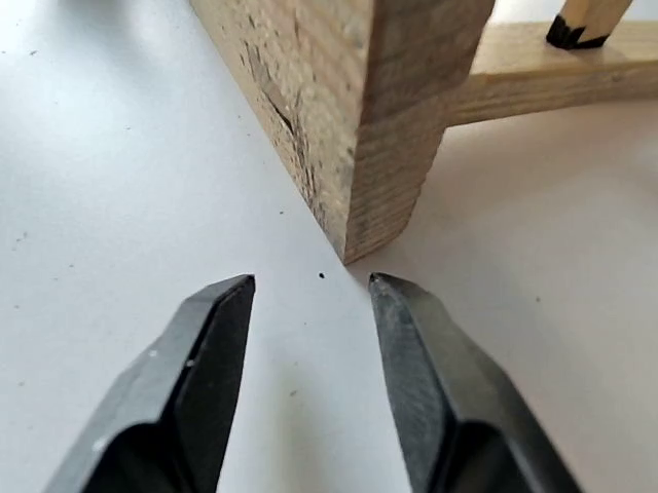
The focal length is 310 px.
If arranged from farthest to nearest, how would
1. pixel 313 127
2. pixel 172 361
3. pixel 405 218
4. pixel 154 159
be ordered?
pixel 154 159 > pixel 405 218 > pixel 313 127 > pixel 172 361

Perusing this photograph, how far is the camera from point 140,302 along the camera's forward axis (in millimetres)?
119

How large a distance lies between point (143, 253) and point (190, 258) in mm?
20

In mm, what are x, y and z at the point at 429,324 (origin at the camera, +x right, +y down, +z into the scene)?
(23, 13, 67)

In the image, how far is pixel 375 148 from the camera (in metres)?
0.07

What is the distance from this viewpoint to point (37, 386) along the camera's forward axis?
4.13 inches

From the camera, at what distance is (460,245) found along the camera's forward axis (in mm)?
132

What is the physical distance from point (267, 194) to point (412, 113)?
84 millimetres

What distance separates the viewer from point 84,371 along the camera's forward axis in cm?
10.8

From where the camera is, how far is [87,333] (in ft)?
0.37

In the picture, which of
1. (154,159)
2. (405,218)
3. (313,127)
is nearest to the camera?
(313,127)

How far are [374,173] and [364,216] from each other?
19mm

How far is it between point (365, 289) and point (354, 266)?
0.035 feet

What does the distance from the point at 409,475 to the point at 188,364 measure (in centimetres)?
5.3

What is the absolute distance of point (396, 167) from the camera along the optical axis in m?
0.09

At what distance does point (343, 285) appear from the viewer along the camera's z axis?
0.403ft

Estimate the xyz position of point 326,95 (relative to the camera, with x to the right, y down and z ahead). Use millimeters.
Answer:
(1, -40, 75)

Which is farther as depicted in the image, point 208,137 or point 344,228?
point 208,137

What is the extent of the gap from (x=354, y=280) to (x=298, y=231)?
0.03 meters

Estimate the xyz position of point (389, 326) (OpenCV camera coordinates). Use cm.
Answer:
(1.8, 1.7, 8.3)

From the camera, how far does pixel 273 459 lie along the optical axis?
0.312 feet

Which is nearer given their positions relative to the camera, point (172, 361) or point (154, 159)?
point (172, 361)

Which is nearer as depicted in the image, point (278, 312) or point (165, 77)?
point (278, 312)
